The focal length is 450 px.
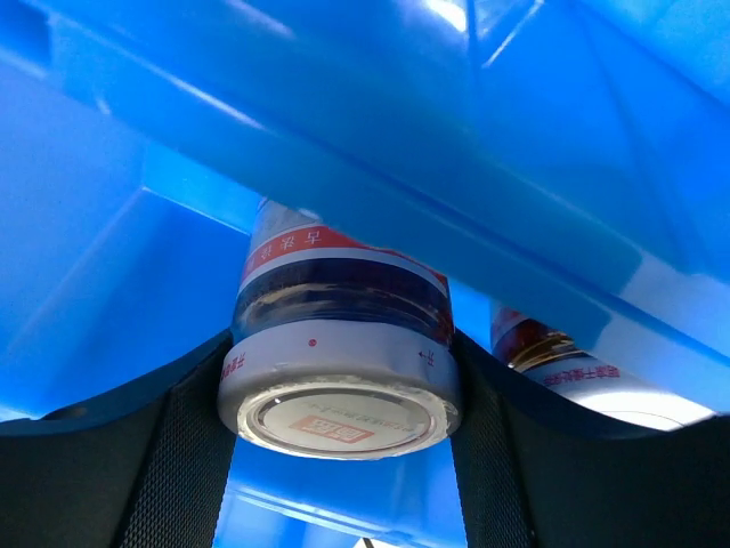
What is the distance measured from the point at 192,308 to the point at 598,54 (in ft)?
0.55

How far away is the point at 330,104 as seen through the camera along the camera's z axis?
5.0 cm

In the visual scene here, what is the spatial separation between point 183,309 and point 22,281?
0.06m

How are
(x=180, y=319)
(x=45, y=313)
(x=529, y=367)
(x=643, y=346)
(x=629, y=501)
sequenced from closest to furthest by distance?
(x=629, y=501) < (x=643, y=346) < (x=529, y=367) < (x=45, y=313) < (x=180, y=319)

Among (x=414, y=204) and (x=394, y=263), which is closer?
(x=414, y=204)

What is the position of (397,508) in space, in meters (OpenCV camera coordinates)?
(0.013, 0.093, 0.182)

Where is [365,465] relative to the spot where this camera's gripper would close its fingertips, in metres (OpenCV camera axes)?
(0.006, 0.060, 0.036)

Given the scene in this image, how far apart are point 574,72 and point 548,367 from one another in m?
0.07

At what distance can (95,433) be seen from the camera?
0.204 ft

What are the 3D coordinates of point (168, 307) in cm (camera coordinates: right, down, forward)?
(-8.2, 1.1, 18.4)

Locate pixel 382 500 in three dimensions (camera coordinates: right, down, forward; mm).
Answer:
(7, 89, 181)

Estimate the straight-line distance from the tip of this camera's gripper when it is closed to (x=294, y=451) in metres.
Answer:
0.04

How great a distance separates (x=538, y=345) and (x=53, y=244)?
0.591 ft

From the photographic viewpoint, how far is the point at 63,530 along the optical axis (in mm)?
61

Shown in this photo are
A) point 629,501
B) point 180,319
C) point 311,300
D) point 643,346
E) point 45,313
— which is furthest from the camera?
point 180,319

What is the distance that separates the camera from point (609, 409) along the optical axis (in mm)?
112

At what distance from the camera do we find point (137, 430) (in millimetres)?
73

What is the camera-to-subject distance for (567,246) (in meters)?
0.06

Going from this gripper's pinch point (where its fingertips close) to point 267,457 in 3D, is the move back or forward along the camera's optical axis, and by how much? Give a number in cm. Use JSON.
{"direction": "forward", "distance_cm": 2.1}

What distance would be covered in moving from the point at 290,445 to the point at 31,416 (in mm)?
92

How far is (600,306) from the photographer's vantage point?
0.221 feet

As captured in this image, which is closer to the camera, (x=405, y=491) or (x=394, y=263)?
(x=394, y=263)

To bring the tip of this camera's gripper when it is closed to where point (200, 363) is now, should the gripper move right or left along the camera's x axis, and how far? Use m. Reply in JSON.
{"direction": "left", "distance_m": 0.032}

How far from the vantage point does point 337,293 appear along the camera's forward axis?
0.10 meters

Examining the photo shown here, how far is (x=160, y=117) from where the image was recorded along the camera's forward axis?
54 mm

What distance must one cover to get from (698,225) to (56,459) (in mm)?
99

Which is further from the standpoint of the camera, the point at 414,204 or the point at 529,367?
the point at 529,367
